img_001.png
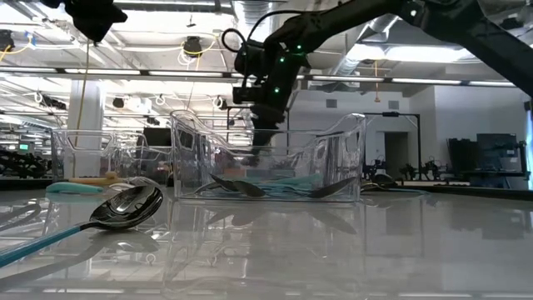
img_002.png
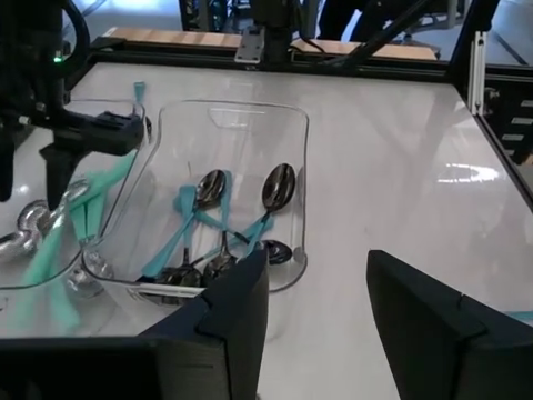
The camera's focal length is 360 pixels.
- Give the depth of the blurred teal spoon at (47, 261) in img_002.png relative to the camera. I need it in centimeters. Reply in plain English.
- It's about 37.2 cm away.
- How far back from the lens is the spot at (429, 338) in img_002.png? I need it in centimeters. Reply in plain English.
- The camera is 6.7 cm from the spot at (429, 338) in img_002.png.
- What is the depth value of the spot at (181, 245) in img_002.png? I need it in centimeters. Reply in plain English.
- Roughly 40.0 cm from the viewpoint.
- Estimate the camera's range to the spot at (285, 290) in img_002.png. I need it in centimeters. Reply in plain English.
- Close to 36.2 cm.
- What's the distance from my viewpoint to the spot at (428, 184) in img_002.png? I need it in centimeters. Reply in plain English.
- Its depth is about 48.5 cm.
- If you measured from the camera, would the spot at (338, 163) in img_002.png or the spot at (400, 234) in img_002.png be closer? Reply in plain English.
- The spot at (400, 234) in img_002.png is closest.
